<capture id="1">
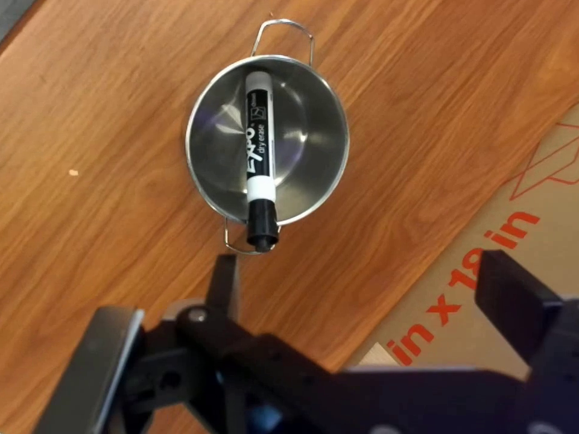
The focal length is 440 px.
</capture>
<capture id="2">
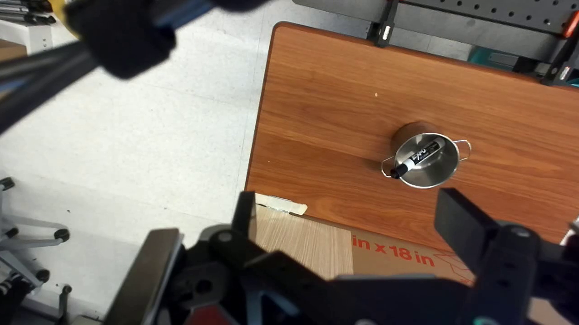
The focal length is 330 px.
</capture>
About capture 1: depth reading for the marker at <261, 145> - 0.291 m.
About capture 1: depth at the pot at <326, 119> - 0.310 m.
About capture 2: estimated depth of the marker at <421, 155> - 0.572 m.
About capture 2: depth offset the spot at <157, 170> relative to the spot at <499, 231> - 1.575 m.
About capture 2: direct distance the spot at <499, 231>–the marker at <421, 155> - 0.481 m.
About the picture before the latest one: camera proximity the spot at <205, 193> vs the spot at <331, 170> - The spot at <205, 193>.
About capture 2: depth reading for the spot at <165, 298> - 0.090 m.
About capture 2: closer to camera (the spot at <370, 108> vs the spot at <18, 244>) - The spot at <370, 108>.
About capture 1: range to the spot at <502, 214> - 0.373 m.
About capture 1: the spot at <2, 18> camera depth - 0.282 m.
